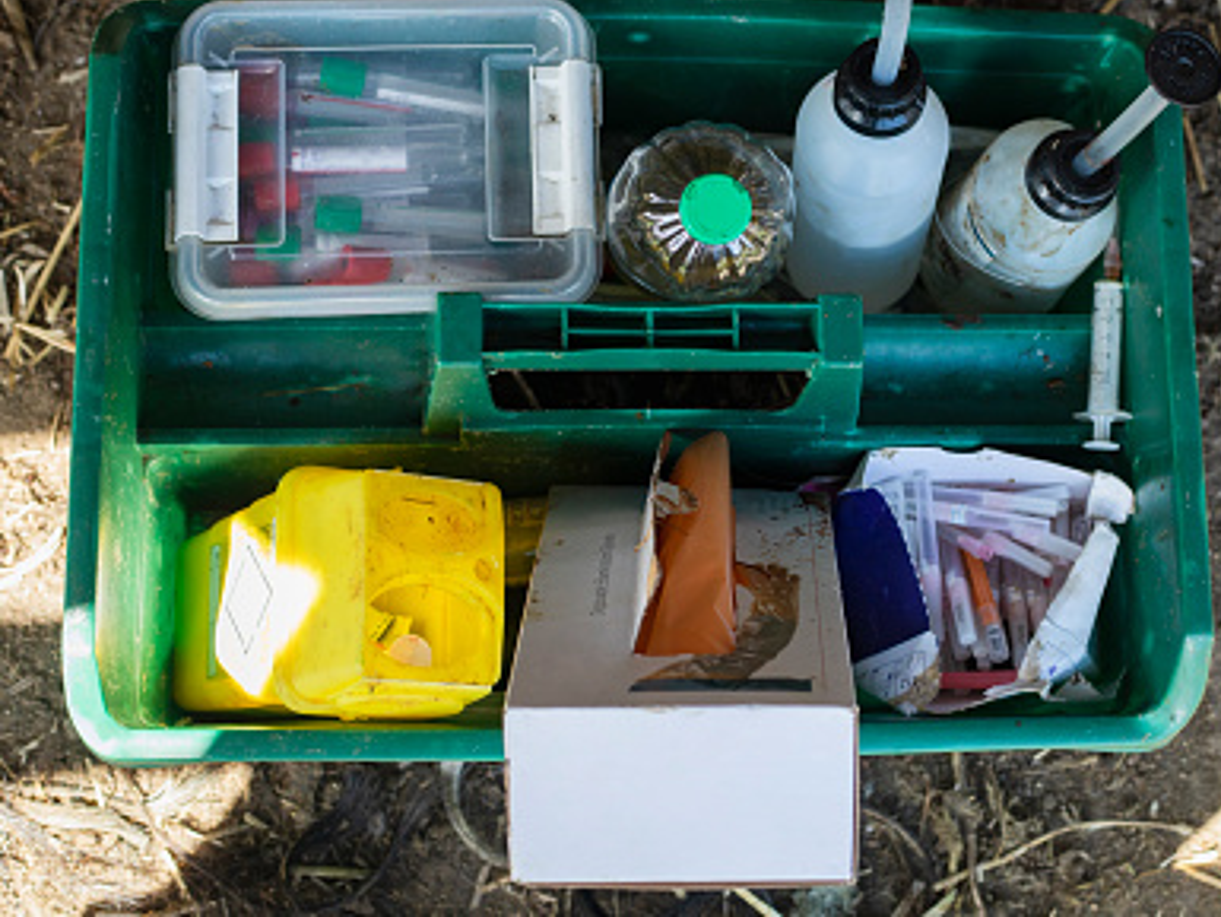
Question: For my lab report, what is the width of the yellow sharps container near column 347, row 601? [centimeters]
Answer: Somewhere near 11.1 cm.

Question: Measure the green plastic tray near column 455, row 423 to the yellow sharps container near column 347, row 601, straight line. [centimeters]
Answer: That's roughly 8.7 cm.

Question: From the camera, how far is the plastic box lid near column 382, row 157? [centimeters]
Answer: Somewhere near 77.3 cm.

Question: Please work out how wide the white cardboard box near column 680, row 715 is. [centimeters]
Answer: Approximately 12.6 cm.

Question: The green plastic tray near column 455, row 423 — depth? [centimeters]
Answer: The green plastic tray near column 455, row 423 sits about 76.1 cm away.

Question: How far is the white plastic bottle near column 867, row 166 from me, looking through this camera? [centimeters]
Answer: The white plastic bottle near column 867, row 166 sits about 72.5 cm away.

